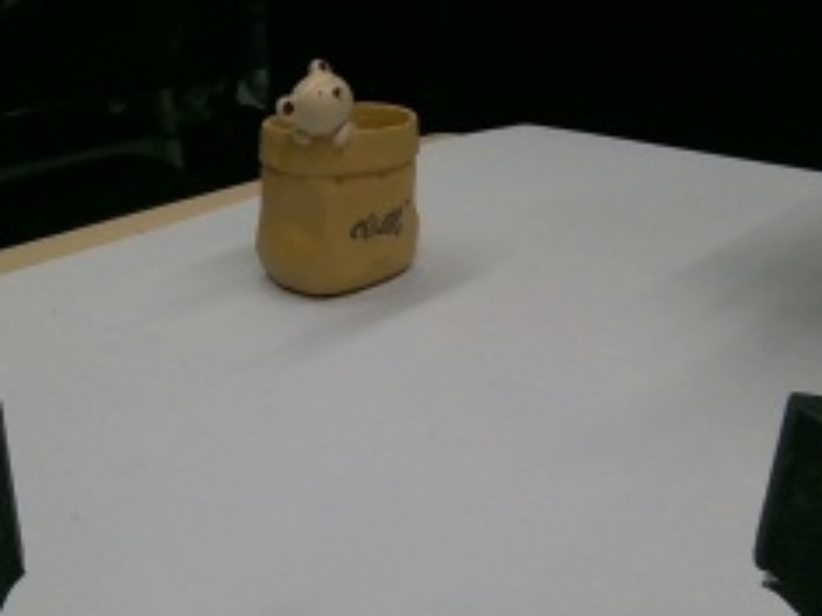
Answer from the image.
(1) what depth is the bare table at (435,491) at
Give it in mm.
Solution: 249 mm.
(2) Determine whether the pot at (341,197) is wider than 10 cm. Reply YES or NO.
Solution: NO.
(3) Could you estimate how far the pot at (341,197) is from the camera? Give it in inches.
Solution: 14.0 in.
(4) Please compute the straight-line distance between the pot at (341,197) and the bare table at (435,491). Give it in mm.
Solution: 168 mm.
